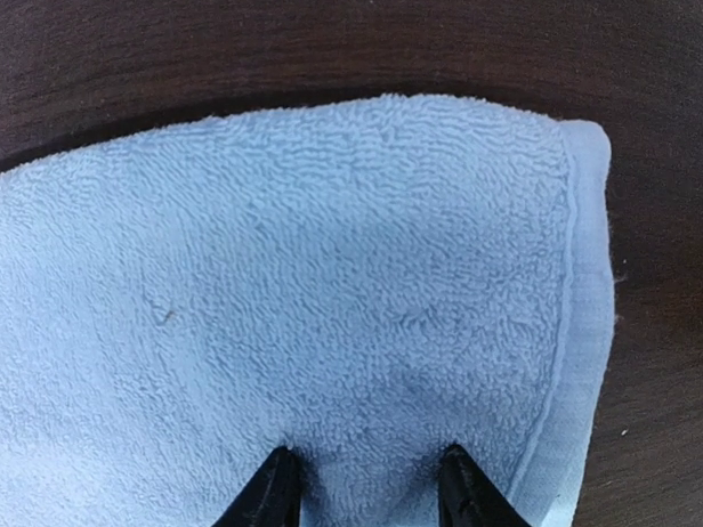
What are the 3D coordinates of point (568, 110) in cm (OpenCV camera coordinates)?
(5.4, -3.8, 8.1)

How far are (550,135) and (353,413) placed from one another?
8.3cm

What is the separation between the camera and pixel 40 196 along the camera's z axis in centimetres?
8.5

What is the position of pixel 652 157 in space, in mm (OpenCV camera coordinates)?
(83, -29, 81)

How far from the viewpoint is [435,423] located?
91 mm

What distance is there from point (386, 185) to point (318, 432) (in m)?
0.062

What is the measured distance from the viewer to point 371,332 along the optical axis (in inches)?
3.48

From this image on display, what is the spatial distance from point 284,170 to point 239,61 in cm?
3.0

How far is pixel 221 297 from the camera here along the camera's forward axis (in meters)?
0.087

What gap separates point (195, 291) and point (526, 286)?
0.259 ft

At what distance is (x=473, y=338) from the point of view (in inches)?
3.46

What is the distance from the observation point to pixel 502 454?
0.298 feet

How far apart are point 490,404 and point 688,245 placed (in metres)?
0.077

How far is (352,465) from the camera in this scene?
9.0 cm

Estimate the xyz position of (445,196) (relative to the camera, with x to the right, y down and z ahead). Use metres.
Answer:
(0.021, -0.015, 0.084)

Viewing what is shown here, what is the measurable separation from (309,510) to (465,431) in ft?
0.158

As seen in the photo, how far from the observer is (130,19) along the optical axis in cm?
7.9

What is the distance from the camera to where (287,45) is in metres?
0.080
